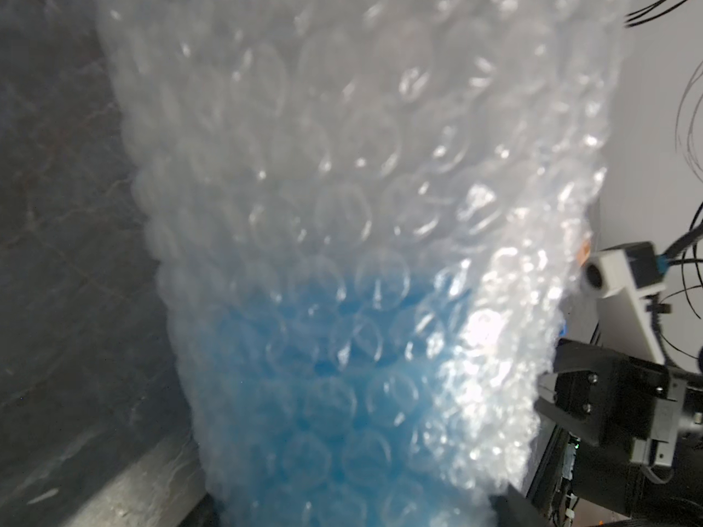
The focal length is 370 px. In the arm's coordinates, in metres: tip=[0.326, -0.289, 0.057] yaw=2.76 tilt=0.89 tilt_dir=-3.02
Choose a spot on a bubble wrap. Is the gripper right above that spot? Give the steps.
Bubble wrap: at (363, 103)
Going straight down, the gripper lands at: (358, 489)
Offset right in the image ~ -0.027 m
Offset up in the image ~ 0.078 m
Image right, in the arm's axes = (cos(yaw), sin(yaw)) = (cos(2.76), sin(2.76)) = (-0.928, 0.372)
Image up, in the arm's axes = (-sin(yaw), cos(yaw)) = (-0.372, -0.928)
Move = offset right * image right + offset up * image up = -0.027 * (-0.928, 0.372) + 0.078 * (-0.372, -0.928) = (-0.004, -0.082) m
New position = tip + move = (0.326, -0.289) + (-0.004, -0.082) = (0.322, -0.371) m
Length of the move = sqrt((-0.004)**2 + (-0.082)**2) = 0.082 m
Lined up (within 0.02 m)? 0.082 >= 0.02, so no
